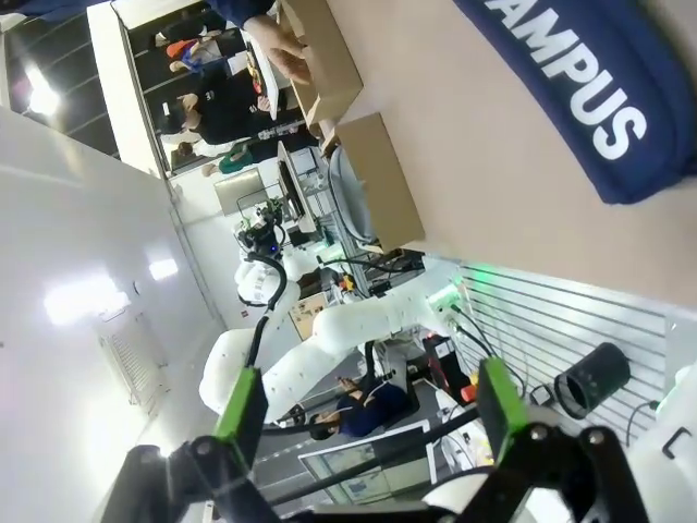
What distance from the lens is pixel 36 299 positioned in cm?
235.3

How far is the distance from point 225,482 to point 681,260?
30.4 centimetres

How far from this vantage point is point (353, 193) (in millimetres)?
762

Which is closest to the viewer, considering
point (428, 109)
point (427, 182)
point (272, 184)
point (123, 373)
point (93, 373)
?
point (428, 109)

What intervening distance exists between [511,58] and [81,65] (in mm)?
6834

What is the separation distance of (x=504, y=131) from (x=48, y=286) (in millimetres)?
3430

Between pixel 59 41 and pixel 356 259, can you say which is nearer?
pixel 356 259

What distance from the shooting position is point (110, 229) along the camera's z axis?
12.712 feet

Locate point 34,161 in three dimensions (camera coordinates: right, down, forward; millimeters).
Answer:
(-2910, -988, 2698)

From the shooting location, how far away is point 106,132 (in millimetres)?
5045

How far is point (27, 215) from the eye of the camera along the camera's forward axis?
248.4 centimetres

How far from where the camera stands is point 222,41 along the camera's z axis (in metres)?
4.49

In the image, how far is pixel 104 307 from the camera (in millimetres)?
3296

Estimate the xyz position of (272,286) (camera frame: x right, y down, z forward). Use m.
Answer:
(-0.236, 0.053, 1.194)

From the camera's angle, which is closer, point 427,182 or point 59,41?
point 427,182

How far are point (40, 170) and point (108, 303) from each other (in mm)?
1494

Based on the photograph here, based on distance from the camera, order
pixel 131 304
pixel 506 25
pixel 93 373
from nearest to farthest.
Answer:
1. pixel 506 25
2. pixel 93 373
3. pixel 131 304

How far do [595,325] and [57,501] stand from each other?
2.99 metres

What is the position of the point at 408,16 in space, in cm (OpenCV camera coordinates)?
(7.6, -31.9, 42.3)

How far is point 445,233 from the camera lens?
606 mm

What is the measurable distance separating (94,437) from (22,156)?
250.5 centimetres

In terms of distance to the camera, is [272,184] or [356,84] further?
[272,184]

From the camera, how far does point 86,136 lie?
4.93m
